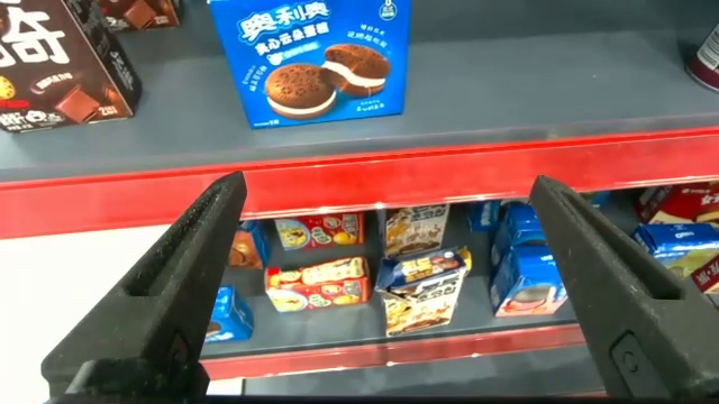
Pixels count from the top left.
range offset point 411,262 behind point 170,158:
9 inches
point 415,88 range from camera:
11 inches
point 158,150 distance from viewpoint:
10 inches
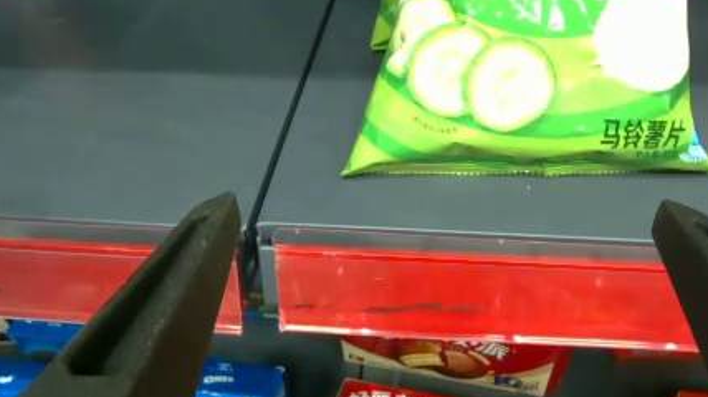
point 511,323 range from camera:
9 inches
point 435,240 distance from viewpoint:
9 inches
